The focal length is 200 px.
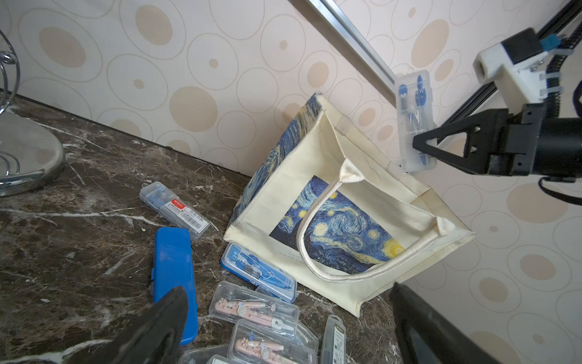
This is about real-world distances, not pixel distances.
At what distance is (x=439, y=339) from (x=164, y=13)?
0.526 meters

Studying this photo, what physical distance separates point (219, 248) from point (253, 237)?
0.215 ft

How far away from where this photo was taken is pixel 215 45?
42.0cm

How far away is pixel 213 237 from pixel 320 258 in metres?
0.214

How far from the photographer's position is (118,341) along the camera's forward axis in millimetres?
64

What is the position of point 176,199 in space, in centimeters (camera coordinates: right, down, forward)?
(-21.0, 3.1, 38.0)

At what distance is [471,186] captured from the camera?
0.665 metres

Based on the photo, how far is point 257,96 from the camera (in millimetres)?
511

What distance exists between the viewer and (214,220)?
0.419m

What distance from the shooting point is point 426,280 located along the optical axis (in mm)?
697

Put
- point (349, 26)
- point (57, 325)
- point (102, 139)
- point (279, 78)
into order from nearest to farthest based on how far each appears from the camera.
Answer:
point (57, 325), point (102, 139), point (349, 26), point (279, 78)

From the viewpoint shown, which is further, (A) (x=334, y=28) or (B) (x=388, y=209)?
(A) (x=334, y=28)

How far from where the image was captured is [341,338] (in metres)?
0.381

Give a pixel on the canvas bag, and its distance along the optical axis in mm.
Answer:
(283, 201), 349 mm

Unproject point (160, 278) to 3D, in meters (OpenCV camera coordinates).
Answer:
(-0.174, 0.123, 0.276)

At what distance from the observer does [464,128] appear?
238mm

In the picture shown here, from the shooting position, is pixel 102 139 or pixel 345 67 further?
pixel 345 67

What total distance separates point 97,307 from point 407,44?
766mm
